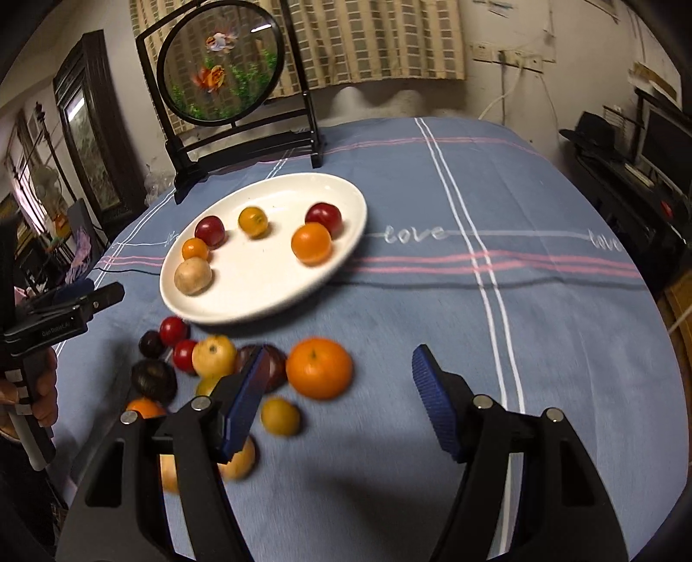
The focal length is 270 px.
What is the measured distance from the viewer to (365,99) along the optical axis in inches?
36.27

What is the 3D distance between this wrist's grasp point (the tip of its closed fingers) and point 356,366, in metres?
0.063

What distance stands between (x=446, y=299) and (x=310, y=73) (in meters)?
1.014

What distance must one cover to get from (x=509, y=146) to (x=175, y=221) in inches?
25.64

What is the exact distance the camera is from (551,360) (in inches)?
5.84

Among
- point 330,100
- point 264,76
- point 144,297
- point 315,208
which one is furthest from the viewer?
point 330,100

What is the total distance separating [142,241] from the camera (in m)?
0.412

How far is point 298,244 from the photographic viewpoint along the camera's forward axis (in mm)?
245

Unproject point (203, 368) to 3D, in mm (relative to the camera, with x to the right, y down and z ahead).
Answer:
(-106, 66, 177)

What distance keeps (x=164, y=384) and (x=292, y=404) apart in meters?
0.120

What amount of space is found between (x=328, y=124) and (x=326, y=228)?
997 mm

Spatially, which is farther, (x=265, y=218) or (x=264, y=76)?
(x=264, y=76)

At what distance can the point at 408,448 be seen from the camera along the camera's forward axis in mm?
139

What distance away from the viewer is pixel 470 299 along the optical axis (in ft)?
0.661

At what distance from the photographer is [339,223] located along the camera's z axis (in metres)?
0.269

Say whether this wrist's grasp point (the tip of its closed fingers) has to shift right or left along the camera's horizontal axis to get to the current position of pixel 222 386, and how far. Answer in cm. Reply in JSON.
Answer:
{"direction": "left", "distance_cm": 4.3}

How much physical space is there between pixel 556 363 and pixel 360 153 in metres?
0.442

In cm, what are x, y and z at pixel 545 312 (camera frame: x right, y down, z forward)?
(16.9, 2.5, 17.3)

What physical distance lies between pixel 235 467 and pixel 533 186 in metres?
0.451

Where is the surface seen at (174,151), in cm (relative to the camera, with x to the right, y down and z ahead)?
(-40.1, -31.3, 48.3)

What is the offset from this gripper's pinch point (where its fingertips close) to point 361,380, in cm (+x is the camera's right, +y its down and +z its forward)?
(1.2, 3.3, 4.9)

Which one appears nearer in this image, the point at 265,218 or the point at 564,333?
the point at 564,333

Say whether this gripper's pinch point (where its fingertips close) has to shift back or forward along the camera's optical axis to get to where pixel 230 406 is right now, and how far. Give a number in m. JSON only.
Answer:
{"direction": "back", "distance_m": 0.059}

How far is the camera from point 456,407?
0.072m

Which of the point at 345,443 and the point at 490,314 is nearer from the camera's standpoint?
the point at 345,443

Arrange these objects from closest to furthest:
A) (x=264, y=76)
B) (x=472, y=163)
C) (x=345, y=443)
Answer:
(x=345, y=443) < (x=472, y=163) < (x=264, y=76)

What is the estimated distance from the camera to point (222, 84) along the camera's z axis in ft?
1.294
